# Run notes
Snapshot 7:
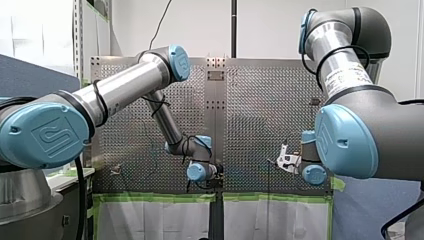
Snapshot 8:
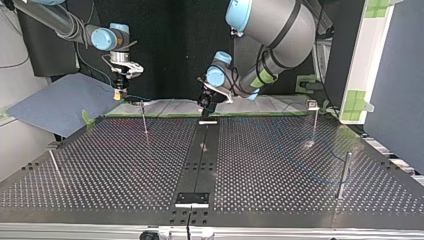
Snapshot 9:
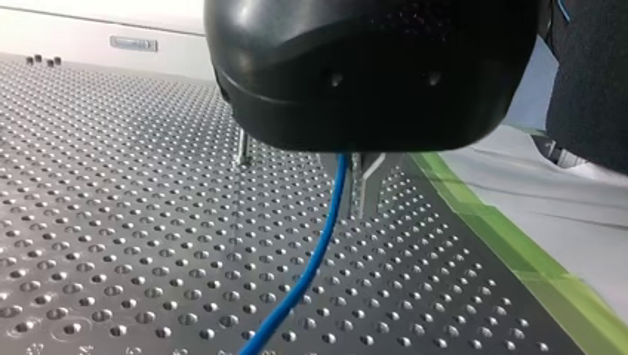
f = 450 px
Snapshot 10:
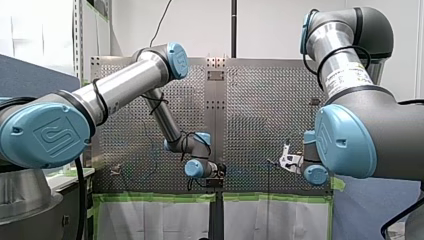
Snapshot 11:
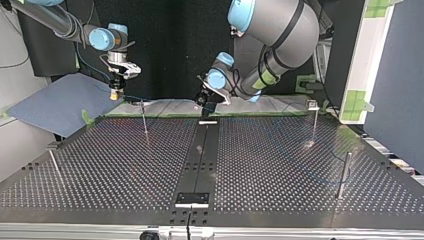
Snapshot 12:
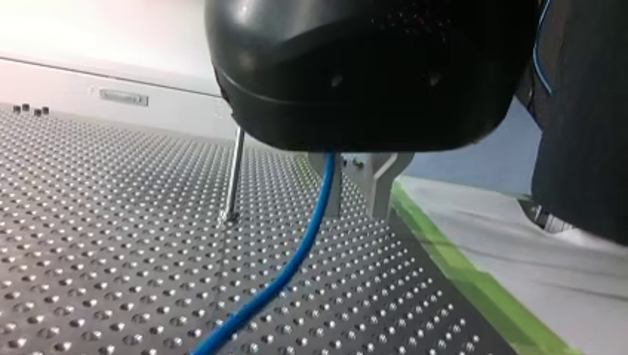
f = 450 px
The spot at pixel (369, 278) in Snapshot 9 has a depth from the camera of 282 mm.
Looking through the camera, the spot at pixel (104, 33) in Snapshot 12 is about 1366 mm away.
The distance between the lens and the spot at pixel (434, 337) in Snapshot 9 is 240 mm.
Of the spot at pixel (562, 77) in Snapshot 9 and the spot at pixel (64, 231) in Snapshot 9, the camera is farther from the spot at pixel (562, 77) in Snapshot 9.
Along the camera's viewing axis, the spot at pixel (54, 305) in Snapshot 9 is 217 mm out.
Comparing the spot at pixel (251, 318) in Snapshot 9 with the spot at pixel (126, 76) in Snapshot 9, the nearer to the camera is the spot at pixel (251, 318) in Snapshot 9.
